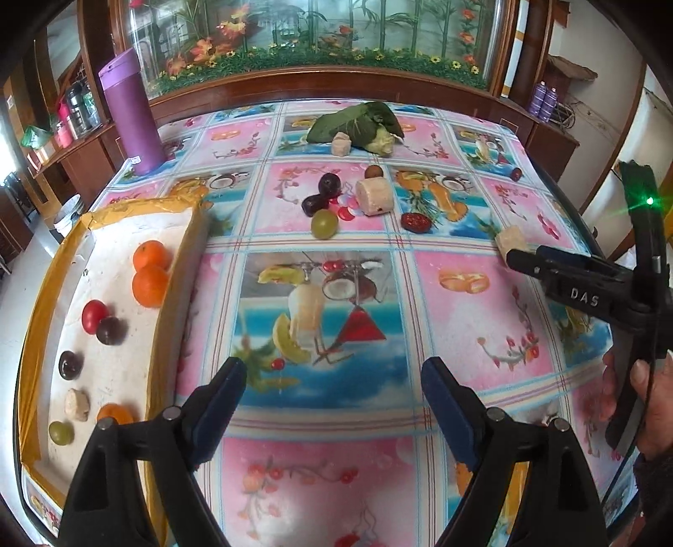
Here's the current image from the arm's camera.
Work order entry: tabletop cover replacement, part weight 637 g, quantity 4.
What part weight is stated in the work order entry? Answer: 637 g
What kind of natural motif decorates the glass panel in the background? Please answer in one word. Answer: Plants
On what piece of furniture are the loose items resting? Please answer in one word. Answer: Table
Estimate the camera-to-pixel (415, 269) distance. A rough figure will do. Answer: approx. 21 centimeters
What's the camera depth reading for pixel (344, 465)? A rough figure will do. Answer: approx. 13 centimeters
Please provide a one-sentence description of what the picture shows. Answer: A dark gripper reaches over a table with a colourful printed cover, on which small fruit-like items lie loose and in a shallow tray, while a hand holds a second dark device at the right.
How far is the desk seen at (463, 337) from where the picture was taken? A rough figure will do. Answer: approx. 18 centimeters
